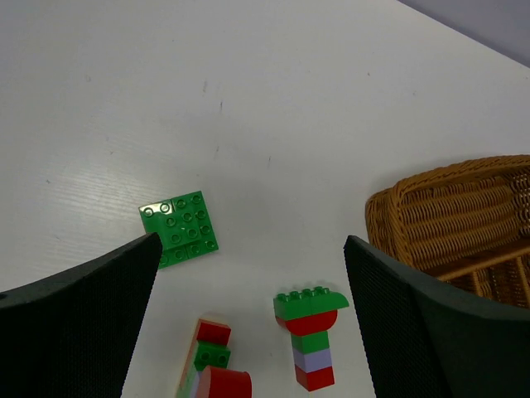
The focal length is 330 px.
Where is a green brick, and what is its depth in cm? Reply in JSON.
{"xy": [311, 343], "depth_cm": 34.5}
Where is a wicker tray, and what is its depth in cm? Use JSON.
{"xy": [457, 219], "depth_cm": 46.3}
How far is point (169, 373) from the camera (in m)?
0.326
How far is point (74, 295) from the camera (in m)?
0.084
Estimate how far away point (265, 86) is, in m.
0.406
